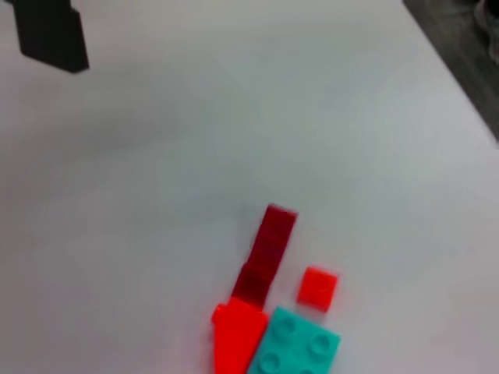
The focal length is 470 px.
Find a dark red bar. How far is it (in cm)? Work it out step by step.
Position in the image: (269, 250)
Opposite edges: (246, 302), (283, 208)
Size in the image = sqrt((283 - 246)^2 + (302 - 208)^2) = 101 px
Actual size ≈ 4.8 cm
Depth = focal length * actual size / size in the image = 470 * 4.8 / 101 = 22.3 cm
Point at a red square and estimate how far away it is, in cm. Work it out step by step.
Position in the image: (318, 287)
Opposite edges: (310, 308), (323, 271)
Size in the image = sqrt((323 - 310)^2 + (308 - 271)^2) = 39 px
Actual size ≈ 1.8 cm
Depth = focal length * actual size / size in the image = 470 * 1.8 / 39 = 21.7 cm
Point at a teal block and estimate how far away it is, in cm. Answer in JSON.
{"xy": [295, 350], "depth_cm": 20.2}
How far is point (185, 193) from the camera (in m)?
0.249
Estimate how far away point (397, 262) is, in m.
0.230
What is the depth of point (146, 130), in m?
0.269
